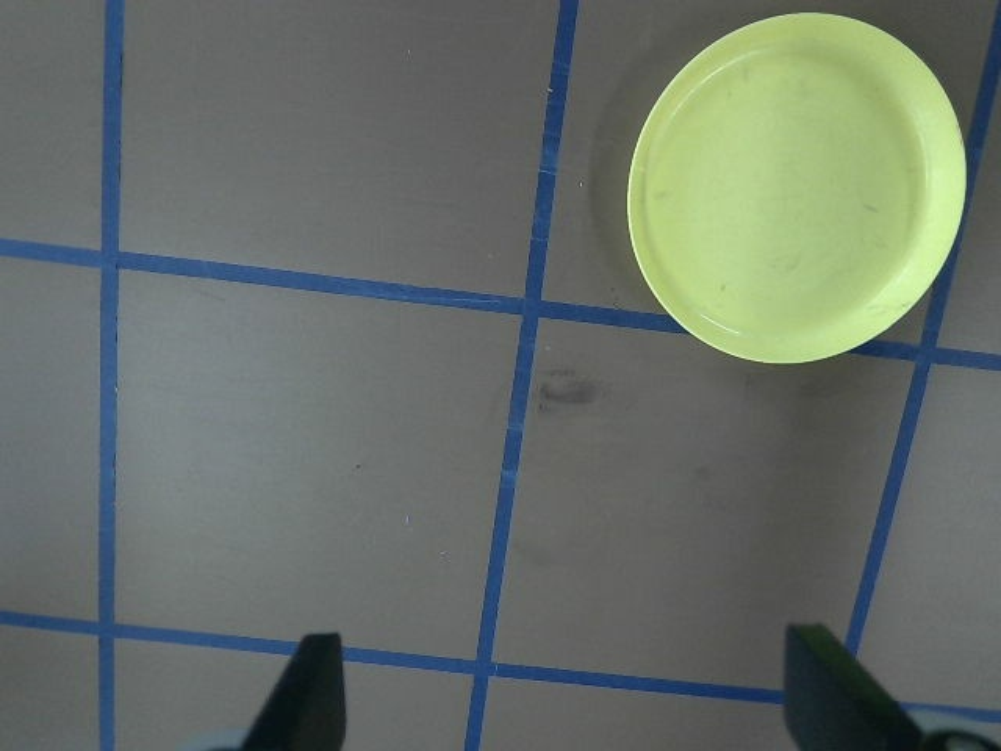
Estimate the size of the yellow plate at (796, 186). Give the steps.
Physical span ≈ 18.7 cm
Opposite edges: (670, 315), (923, 61)
Span in the image = sqrt((923 - 670)^2 + (315 - 61)^2) = 359 px
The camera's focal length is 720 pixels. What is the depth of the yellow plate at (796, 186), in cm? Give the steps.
Distance from the camera = focal length * physical span / span in the image = 720 * 18.7 / 359 = 37.5 cm
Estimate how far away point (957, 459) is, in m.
0.451
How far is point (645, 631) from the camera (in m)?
0.474
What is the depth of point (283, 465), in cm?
44.7
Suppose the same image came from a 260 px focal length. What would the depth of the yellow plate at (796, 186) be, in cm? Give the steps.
Distance from the camera = focal length * physical span / span in the image = 260 * 18.7 / 359 = 13.5 cm
